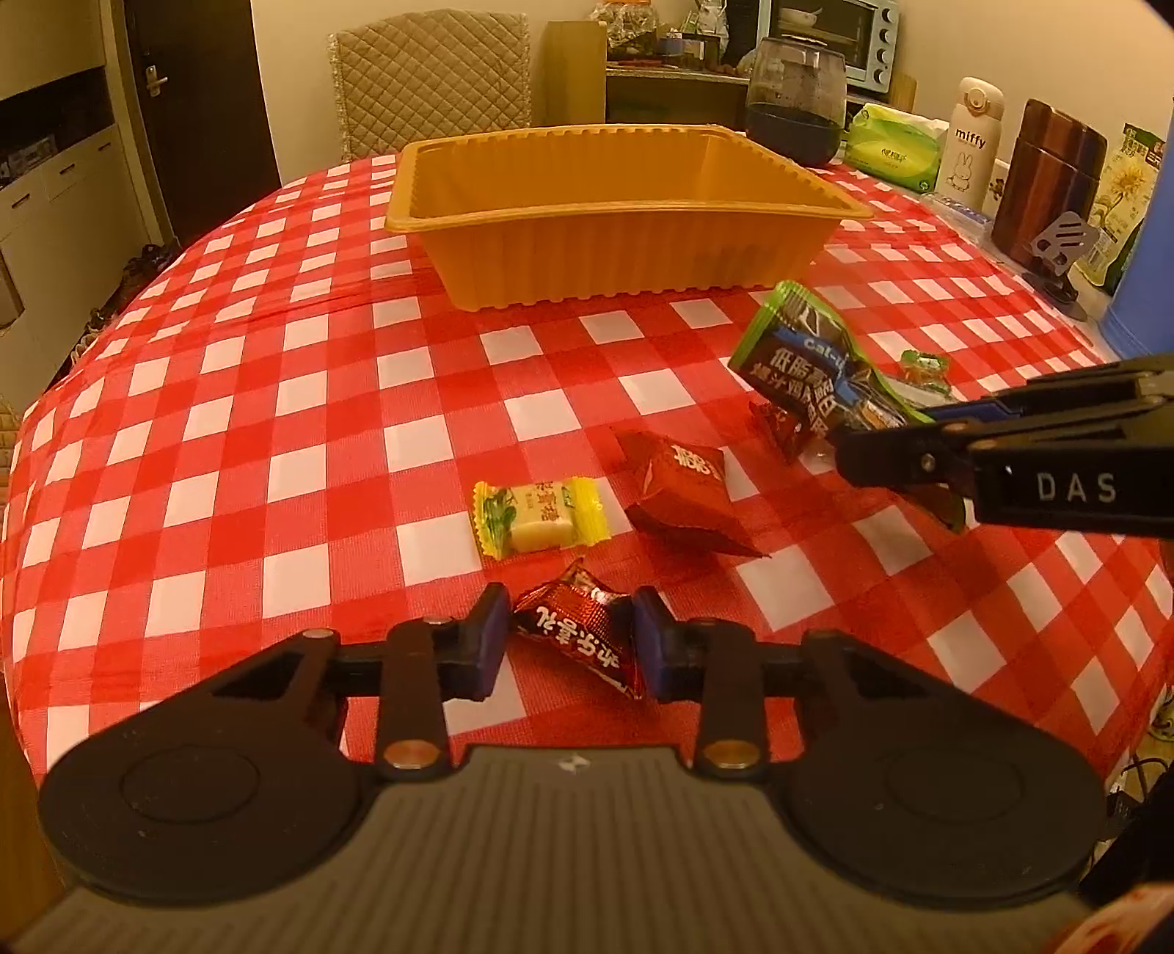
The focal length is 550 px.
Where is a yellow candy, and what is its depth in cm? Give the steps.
Location: (539, 514)
Opposite edges: (472, 524), (602, 503)
Apparent size = √((602 - 472)² + (524 - 503)²) = 132 px
Real size ≈ 4.6 cm
Distance = focal length · real size / apparent size = 550 · 4.6 / 132 = 19.2 cm
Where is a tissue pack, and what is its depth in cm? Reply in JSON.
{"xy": [891, 144], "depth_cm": 55.2}
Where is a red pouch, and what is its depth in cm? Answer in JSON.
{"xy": [678, 487], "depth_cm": 17.1}
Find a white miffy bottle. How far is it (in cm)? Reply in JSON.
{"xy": [968, 144], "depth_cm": 43.2}
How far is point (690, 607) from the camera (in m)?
0.174
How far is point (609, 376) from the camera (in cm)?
25.8
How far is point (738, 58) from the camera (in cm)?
104.1
